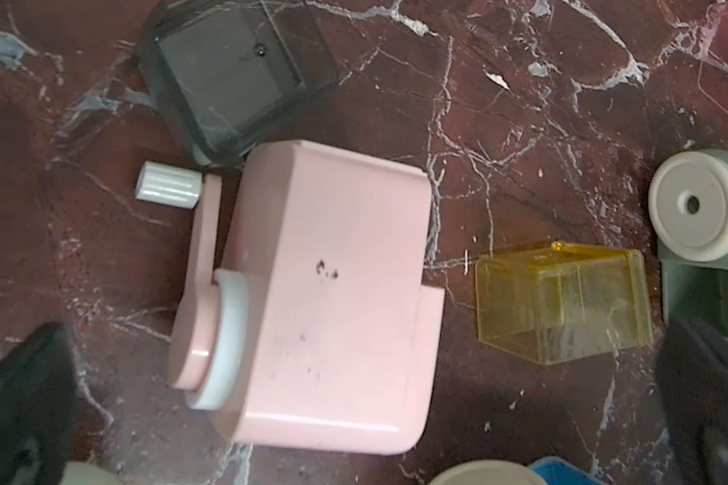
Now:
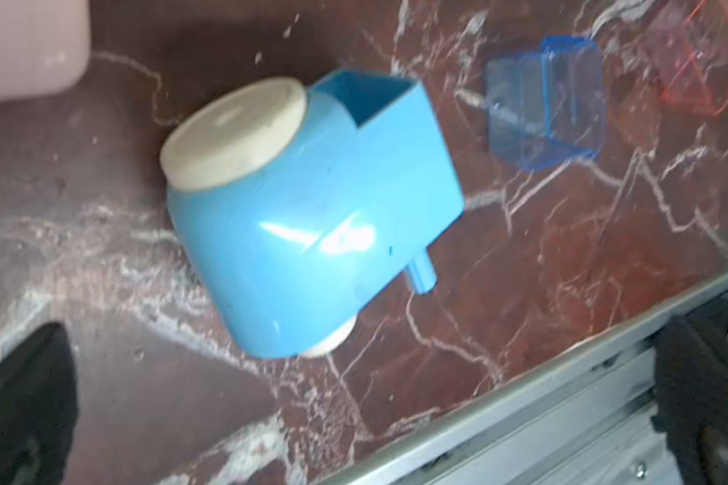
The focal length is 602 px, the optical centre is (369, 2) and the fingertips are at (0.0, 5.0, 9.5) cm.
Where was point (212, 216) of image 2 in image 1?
out of view
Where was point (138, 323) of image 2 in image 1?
out of view
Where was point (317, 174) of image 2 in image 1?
out of view
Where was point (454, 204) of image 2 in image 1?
out of view
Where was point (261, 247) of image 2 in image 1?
out of view
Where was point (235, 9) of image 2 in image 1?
[478, 373]
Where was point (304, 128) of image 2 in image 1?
out of view
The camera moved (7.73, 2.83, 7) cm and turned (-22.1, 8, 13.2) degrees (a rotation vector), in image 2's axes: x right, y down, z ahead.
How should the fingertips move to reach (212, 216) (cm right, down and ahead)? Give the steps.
Same point in image 1: out of view, so can't triangulate
Depth ≈ 17.0 cm
Right of the camera ≈ -4.4 cm
Down from the camera ≈ 5.6 cm
Offset = (right, down, depth) − fingertips = (-4.4, 5.6, 17.0) − (0.0, 5.0, 9.5) = (-4.4, 0.6, 7.5) cm
Between the fingers? no
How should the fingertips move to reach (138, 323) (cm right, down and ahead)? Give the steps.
Same point in image 1: out of view, so can't triangulate
Depth ≈ 20.3 cm
Right of the camera ≈ -7.8 cm
Down from the camera ≈ 10.1 cm
Offset = (right, down, depth) − fingertips = (-7.8, 10.1, 20.3) − (0.0, 5.0, 9.5) = (-7.8, 5.1, 10.8) cm
Between the fingers? no
